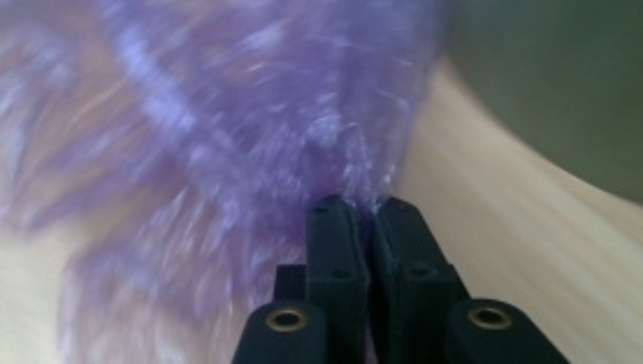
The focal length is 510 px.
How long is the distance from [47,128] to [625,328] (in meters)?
0.141

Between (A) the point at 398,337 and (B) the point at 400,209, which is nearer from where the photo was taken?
(A) the point at 398,337

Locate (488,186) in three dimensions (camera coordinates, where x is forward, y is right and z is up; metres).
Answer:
(0.127, 0.042, -0.001)

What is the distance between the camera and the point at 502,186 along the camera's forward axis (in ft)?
0.416

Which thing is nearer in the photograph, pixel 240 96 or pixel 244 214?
pixel 244 214

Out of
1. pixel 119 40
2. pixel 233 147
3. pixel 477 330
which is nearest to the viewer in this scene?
pixel 477 330

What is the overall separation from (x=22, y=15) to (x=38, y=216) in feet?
0.270

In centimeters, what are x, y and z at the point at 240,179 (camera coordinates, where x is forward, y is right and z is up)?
(10.9, -1.8, 0.0)

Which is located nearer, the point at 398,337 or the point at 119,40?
the point at 398,337

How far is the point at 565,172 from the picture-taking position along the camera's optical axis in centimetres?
13.0

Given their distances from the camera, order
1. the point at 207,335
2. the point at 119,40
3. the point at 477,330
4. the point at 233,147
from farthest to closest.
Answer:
the point at 119,40 → the point at 233,147 → the point at 207,335 → the point at 477,330

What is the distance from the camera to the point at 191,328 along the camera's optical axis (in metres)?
0.092

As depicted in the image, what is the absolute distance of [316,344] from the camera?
63 mm

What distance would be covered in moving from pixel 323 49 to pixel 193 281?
0.071 meters

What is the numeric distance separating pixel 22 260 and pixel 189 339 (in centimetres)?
3.9

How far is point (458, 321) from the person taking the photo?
6.7cm

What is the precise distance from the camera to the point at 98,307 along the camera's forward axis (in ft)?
0.306

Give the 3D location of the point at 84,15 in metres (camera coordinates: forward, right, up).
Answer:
(0.151, -0.071, 0.050)

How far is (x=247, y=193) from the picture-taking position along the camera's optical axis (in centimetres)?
10.6

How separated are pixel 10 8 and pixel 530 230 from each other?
0.165 metres

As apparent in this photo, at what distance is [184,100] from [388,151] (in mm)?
52

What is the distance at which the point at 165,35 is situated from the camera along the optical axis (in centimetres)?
14.3

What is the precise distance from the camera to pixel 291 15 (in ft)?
0.482
